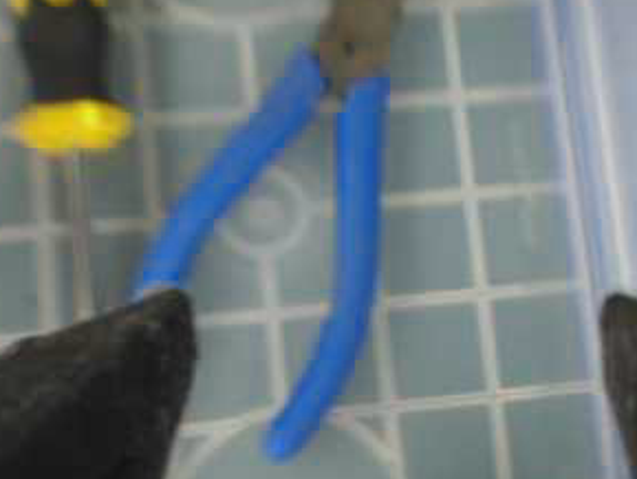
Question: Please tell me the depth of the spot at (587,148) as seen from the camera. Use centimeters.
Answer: Around 35.2 cm.

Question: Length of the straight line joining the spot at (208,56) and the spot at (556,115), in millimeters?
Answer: Around 88 mm.

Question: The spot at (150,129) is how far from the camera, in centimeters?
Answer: Around 35.5 cm.

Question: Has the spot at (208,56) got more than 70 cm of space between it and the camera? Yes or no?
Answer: No.

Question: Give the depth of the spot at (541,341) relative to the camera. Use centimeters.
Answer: Around 34.2 cm.

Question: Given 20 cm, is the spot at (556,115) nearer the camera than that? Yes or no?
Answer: No.

